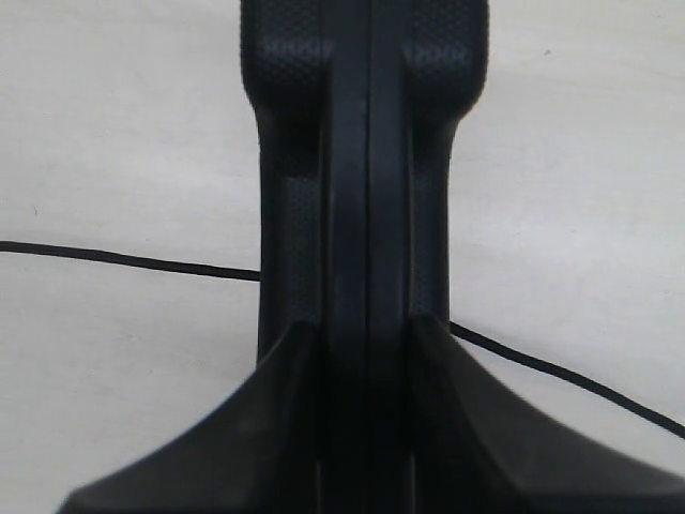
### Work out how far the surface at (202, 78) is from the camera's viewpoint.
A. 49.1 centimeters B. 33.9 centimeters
B. 33.9 centimeters

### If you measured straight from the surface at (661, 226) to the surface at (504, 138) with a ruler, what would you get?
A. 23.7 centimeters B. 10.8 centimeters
B. 10.8 centimeters

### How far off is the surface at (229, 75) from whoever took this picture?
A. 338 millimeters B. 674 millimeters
A. 338 millimeters

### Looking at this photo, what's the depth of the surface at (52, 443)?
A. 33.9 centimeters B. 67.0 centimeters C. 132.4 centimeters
A. 33.9 centimeters

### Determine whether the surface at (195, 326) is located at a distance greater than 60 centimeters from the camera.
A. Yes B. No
B. No

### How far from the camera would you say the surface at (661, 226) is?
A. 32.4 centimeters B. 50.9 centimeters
A. 32.4 centimeters

